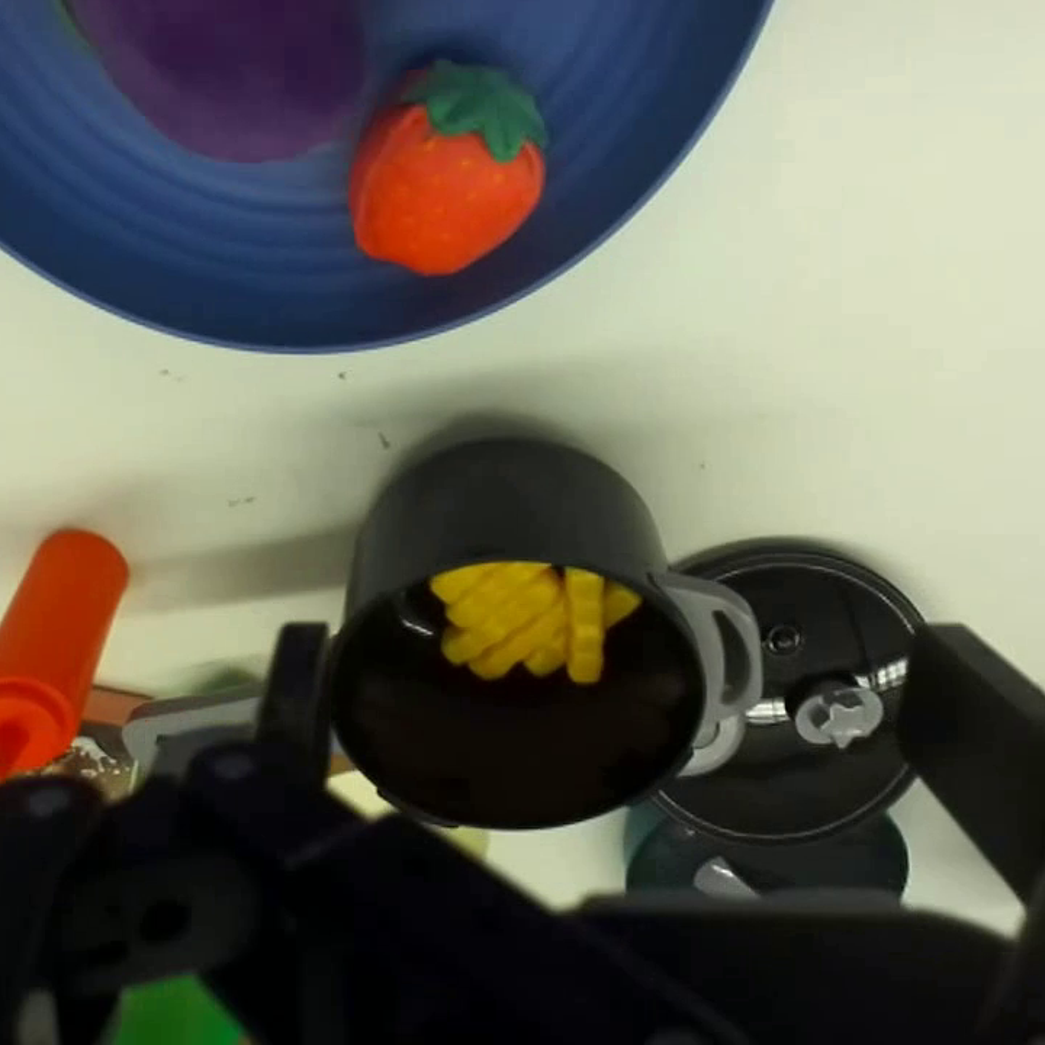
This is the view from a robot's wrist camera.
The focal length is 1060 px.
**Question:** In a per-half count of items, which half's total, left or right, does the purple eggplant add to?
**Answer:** left

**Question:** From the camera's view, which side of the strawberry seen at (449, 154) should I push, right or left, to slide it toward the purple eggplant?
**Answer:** right

